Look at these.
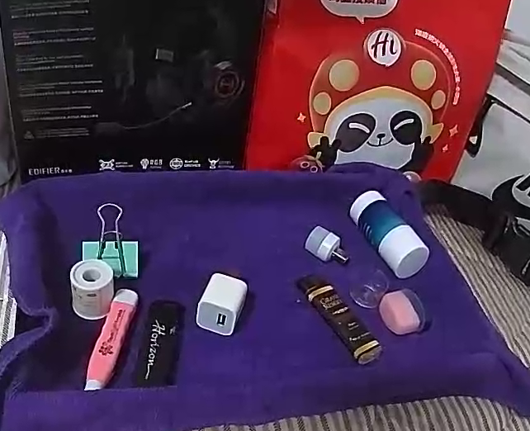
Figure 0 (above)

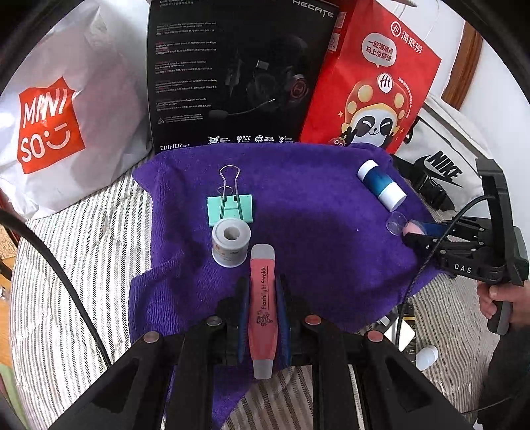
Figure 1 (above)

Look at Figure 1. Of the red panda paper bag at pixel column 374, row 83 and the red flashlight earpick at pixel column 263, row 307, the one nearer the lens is the red flashlight earpick.
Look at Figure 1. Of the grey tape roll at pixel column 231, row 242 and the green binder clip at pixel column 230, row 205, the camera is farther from the green binder clip.
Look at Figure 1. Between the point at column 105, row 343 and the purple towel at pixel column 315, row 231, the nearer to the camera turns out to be the point at column 105, row 343.
